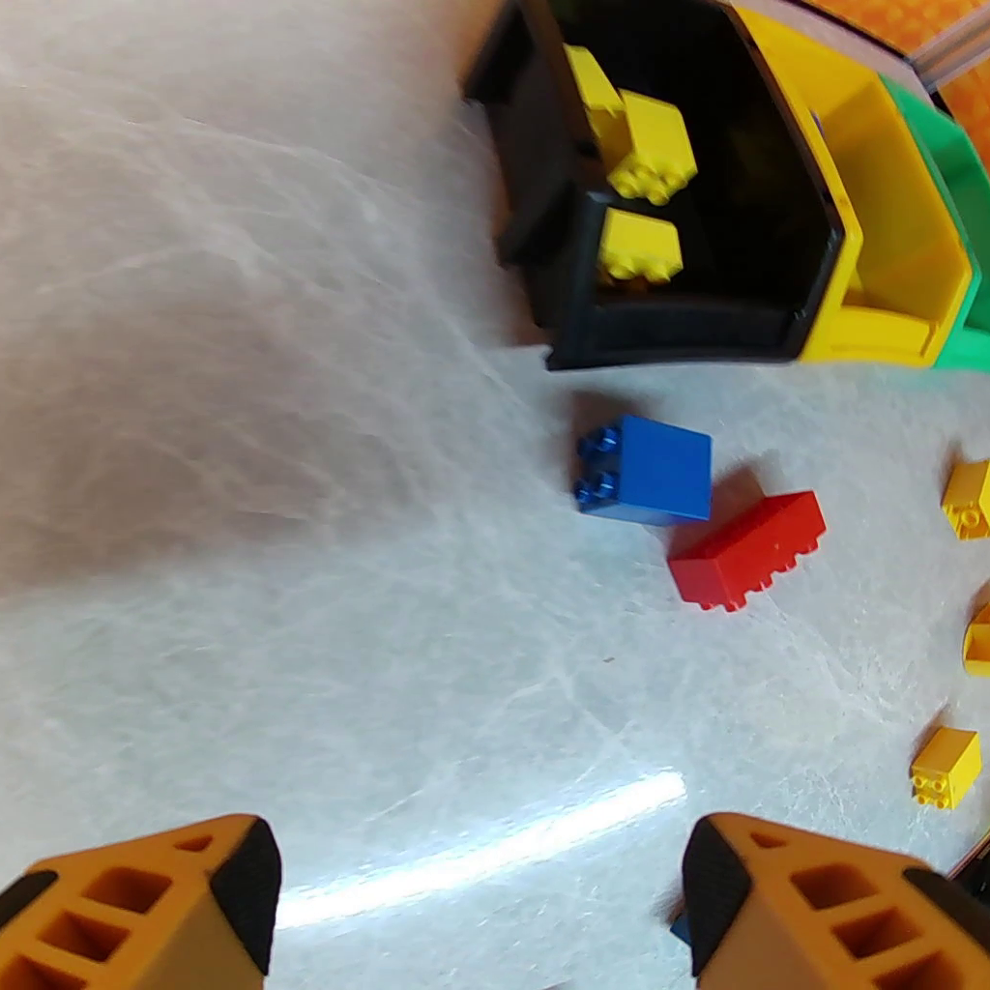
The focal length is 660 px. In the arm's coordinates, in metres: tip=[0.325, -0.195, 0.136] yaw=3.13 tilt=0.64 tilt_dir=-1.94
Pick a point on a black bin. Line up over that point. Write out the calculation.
Black bin: at (759, 224)
Going straight down, the gripper lands at: (338, 698)
Error right in the image ≈ 0.162 m
Error up in the image ≈ 0.188 m
Image right, in the arm's axes = (cos(yaw), sin(yaw)) = (cos(3.13), sin(3.13)) = (-1.000, 0.012)
Image up, in the arm's axes = (-sin(yaw), cos(yaw)) = (-0.012, -1.000)
Move = error right × image right + error up × image up = 0.162 × (-1.000, 0.012) + 0.188 × (-0.012, -1.000) = (-0.164, -0.186) m
New position = tip + move = (0.325, -0.195) + (-0.164, -0.186) = (0.161, -0.381) m
Length of the move = √((-0.164)² + (-0.186)²) = 0.248 m
Already lined up (within 0.02 m)? 0.248 ≥ 0.02, so no
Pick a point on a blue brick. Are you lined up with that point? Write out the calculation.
Blue brick: at (643, 469)
Going straight down, the gripper lands at: (338, 698)
Error right in the image ≈ 0.097 m
Error up in the image ≈ 0.077 m
Image right, in the arm's axes = (cos(yaw), sin(yaw)) = (cos(3.13), sin(3.13)) = (-1.000, 0.012)
Image up, in the arm's axes = (-sin(yaw), cos(yaw)) = (-0.012, -1.000)
Move = error right × image right + error up × image up = 0.097 × (-1.000, 0.012) + 0.077 × (-0.012, -1.000) = (-0.098, -0.076) m
New position = tip + move = (0.325, -0.195) + (-0.098, -0.076) = (0.227, -0.271) m
Length of the move = √((-0.098)² + (-0.076)²) = 0.124 m
Lined up (within 0.02 m)? 0.124 ≥ 0.02, so no
